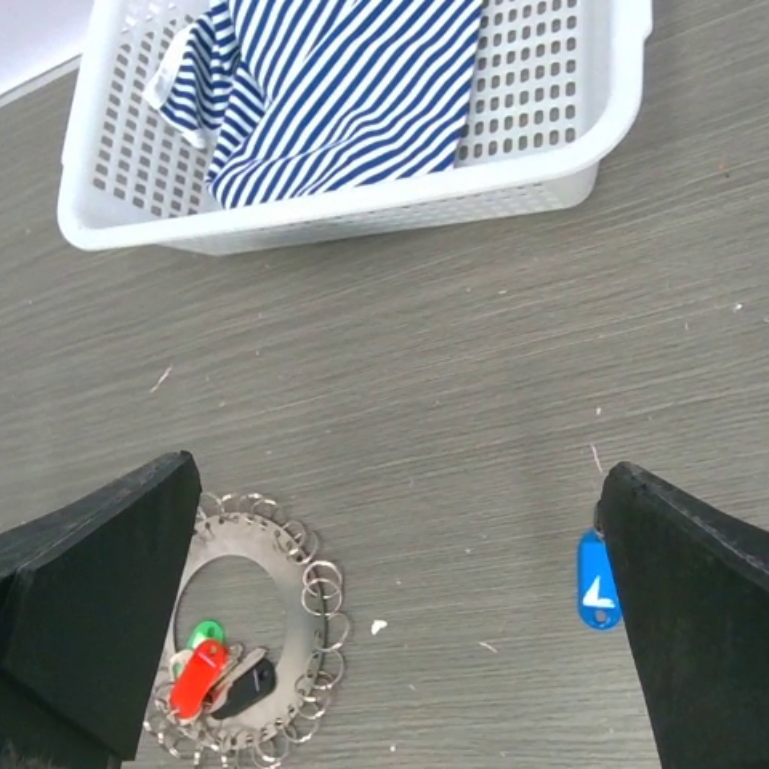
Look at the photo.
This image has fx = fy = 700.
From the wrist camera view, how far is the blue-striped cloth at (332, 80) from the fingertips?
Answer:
0.364 m
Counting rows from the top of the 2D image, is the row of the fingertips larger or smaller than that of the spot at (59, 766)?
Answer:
smaller
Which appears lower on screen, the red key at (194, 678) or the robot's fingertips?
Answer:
the red key at (194, 678)
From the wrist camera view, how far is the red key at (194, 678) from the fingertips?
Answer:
0.338 m
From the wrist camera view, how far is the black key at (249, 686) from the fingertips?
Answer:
0.319 m
